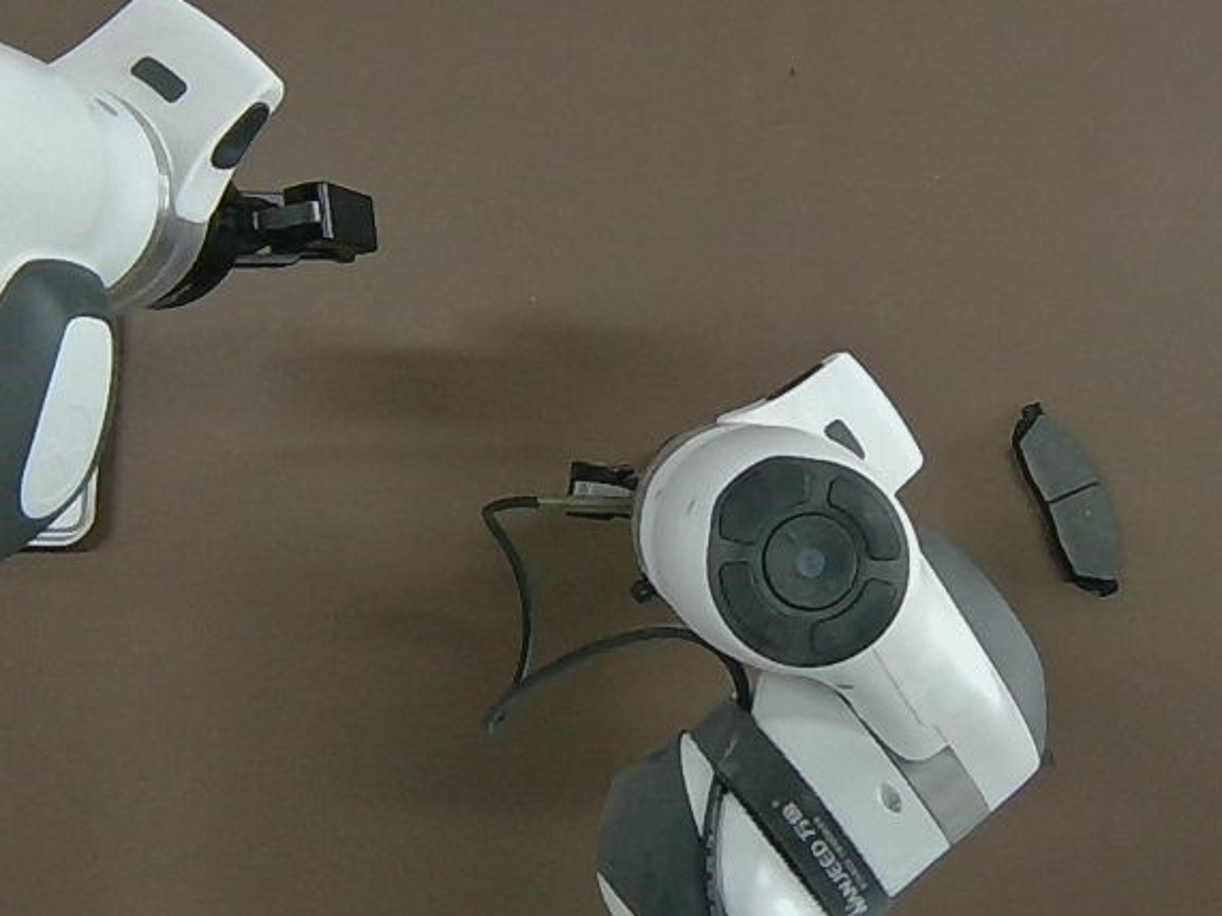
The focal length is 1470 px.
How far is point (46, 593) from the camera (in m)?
0.85
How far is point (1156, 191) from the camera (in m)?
0.90
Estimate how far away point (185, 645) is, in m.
0.85
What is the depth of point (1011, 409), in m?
0.88
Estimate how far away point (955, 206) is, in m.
0.89
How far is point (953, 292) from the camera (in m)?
0.89
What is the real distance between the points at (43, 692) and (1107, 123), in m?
0.71
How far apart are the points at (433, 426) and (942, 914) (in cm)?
41.0
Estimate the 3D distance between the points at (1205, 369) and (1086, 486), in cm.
10.7
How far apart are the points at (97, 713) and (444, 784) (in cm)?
20.2
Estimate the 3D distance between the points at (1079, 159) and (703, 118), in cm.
23.2
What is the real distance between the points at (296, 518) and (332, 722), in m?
0.12
